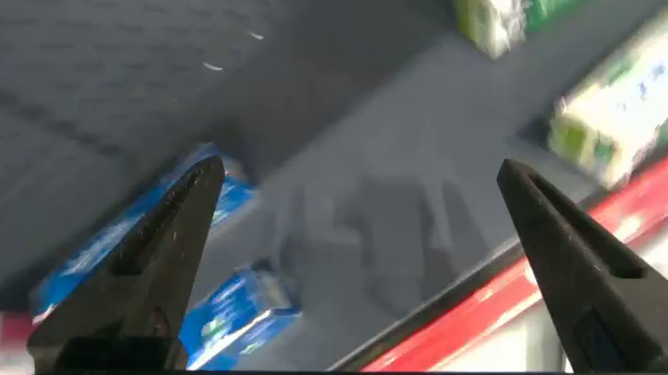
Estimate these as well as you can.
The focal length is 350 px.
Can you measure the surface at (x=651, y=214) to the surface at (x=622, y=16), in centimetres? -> 13.8 cm
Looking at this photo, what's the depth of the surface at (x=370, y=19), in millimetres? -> 319 mm
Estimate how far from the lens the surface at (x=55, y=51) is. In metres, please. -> 0.274 m
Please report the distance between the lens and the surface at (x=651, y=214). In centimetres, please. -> 19.9 cm
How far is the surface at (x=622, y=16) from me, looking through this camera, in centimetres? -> 23.8 cm
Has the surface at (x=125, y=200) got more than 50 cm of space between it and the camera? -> no
